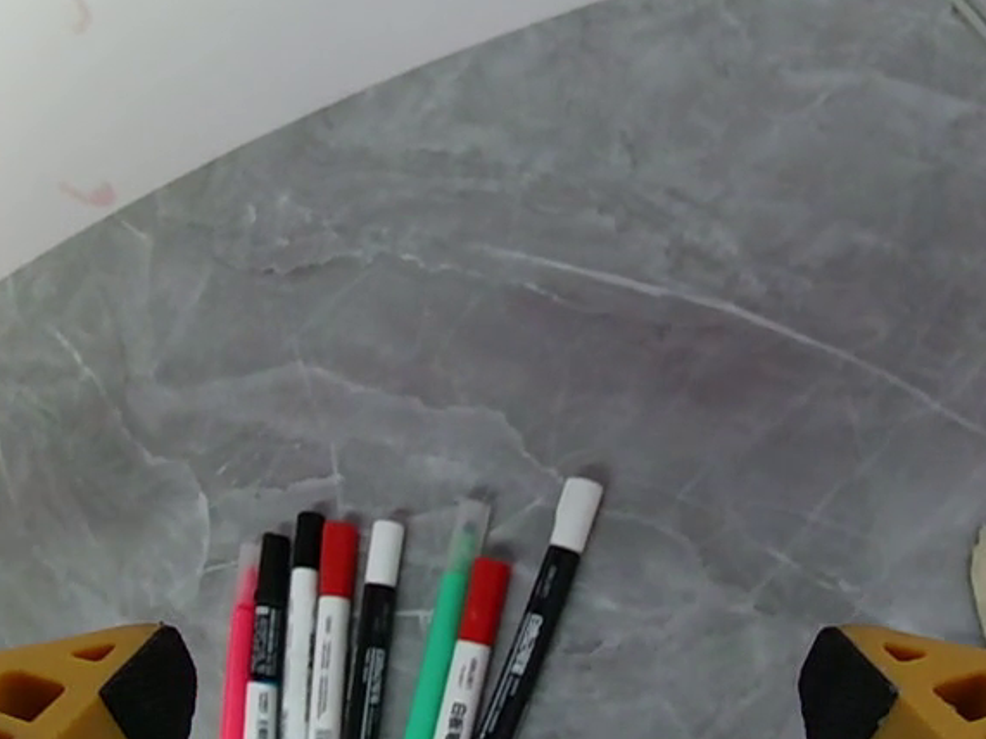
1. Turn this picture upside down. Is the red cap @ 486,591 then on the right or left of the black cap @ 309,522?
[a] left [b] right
a
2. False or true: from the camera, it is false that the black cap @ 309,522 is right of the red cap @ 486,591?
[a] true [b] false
a
